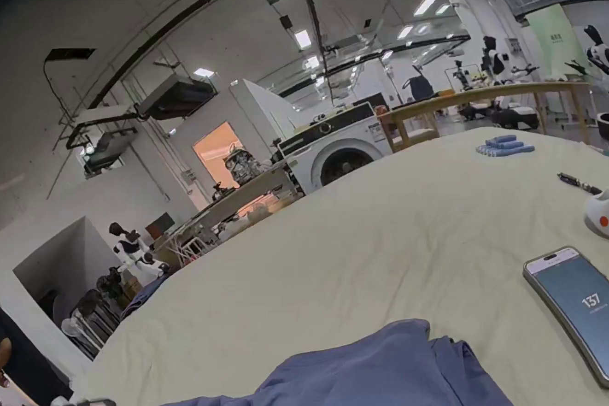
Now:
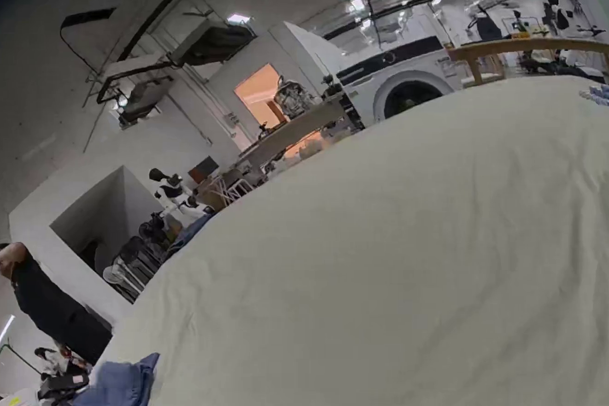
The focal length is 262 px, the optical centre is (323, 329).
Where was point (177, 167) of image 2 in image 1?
[135, 223]
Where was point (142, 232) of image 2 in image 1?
[99, 285]
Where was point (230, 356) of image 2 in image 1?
[180, 393]
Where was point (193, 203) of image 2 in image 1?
[149, 260]
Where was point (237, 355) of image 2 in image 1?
[186, 391]
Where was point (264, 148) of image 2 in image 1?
[216, 211]
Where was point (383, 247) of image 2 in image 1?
[280, 313]
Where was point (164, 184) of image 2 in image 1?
[122, 239]
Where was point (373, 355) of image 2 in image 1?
[262, 381]
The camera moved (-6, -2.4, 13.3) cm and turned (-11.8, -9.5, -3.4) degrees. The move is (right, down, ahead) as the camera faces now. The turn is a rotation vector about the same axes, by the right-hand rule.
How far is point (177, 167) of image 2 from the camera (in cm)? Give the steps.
In image 1: (135, 223)
Lens distortion: too large to triangulate
Depth ≈ 445.9 cm
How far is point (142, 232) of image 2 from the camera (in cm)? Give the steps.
In image 1: (99, 285)
Lens distortion: too large to triangulate
Depth ≈ 419.1 cm
